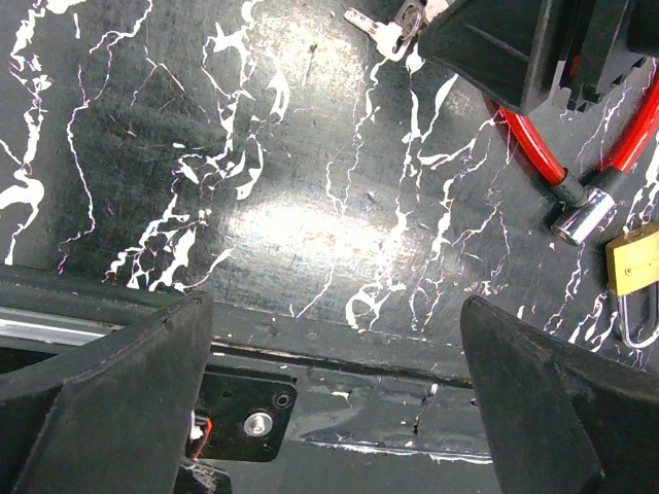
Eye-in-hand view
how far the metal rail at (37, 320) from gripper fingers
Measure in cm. about 21.6 centimetres
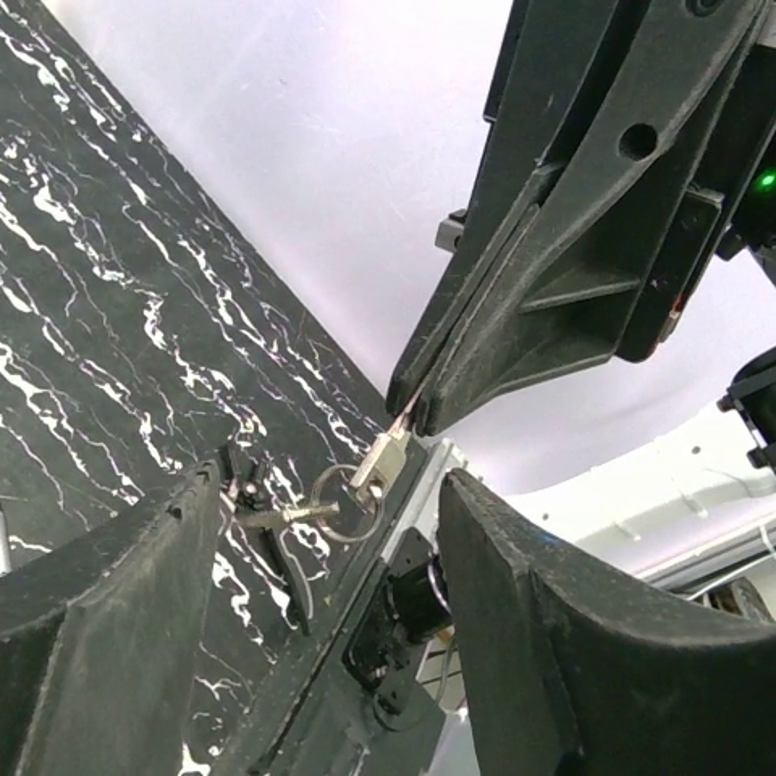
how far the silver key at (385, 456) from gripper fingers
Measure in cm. about 1.6 centimetres
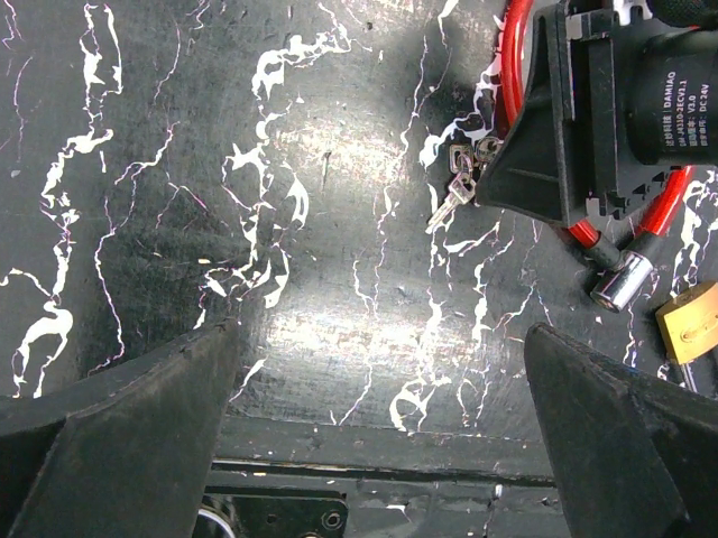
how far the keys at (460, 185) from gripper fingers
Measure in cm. about 18.9 centimetres
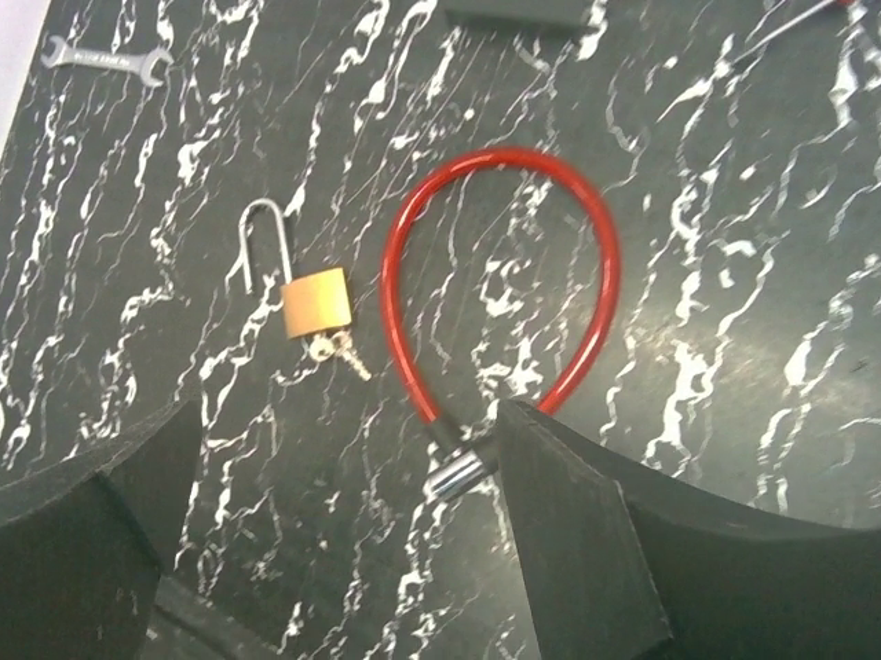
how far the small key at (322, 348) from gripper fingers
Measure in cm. about 32.0 centimetres
